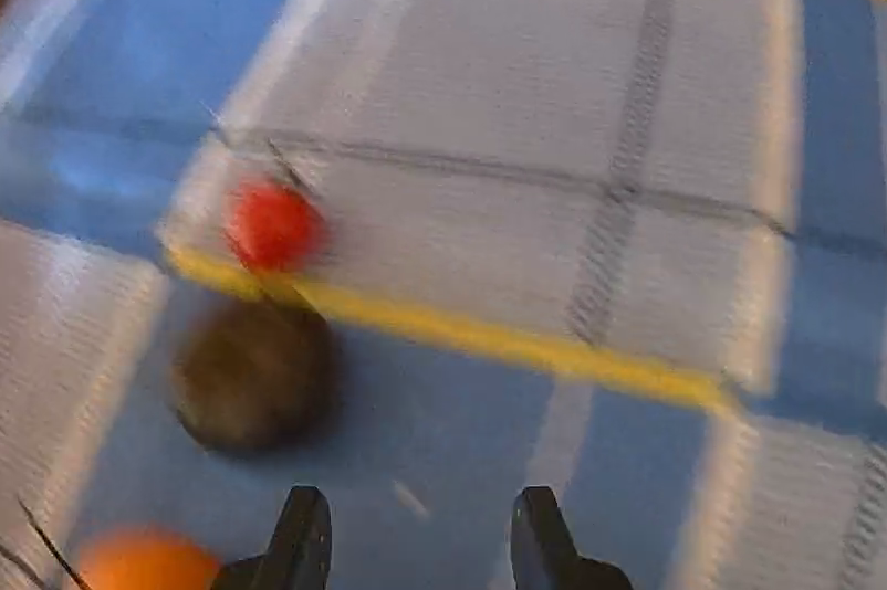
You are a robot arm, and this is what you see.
If this photo were placed immediately to the left of another photo, would the blue checked cloth near (878, 267) be closer to the join than to this photo's outer edge?
=> yes
Seen through the front of a slide of this image, which side holds the blue checked cloth near (878, 267), right or left?
=> right
